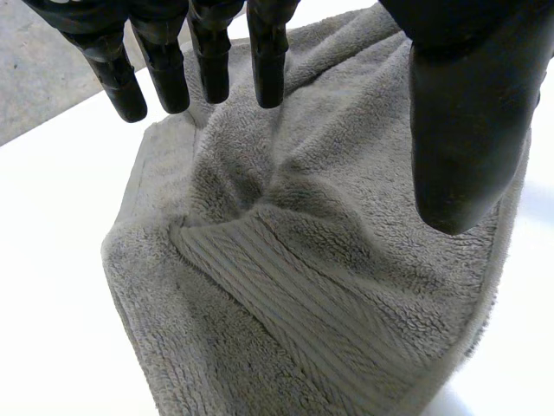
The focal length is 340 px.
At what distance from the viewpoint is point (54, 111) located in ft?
2.170

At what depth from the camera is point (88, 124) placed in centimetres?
56.1

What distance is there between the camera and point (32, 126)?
65.4 centimetres

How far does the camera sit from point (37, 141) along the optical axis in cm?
57.1

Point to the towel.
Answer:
(329, 259)

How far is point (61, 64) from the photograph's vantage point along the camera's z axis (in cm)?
63.7

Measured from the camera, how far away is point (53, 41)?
2.024 ft

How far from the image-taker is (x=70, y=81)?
0.656m
